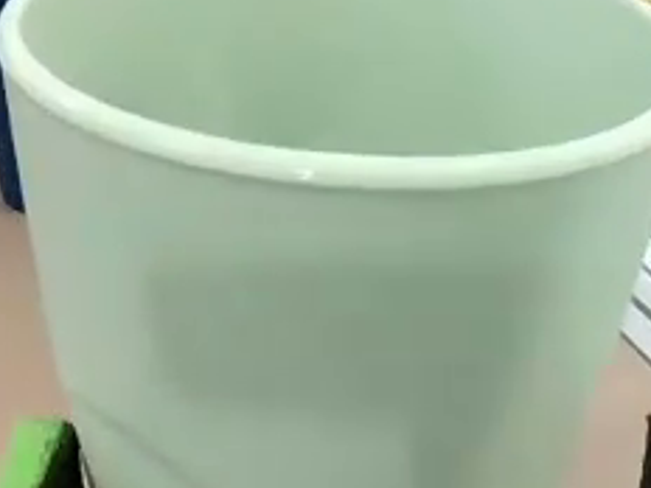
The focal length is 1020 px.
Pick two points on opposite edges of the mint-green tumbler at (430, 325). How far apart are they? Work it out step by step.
Actual size ≈ 6.5 cm
Endpoints: (69, 390), (630, 290)
Apparent size = √((630 - 69)² + (390 - 290)²) = 570 px
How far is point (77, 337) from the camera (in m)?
0.108
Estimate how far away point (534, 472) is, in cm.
11.6
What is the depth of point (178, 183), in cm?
8.8
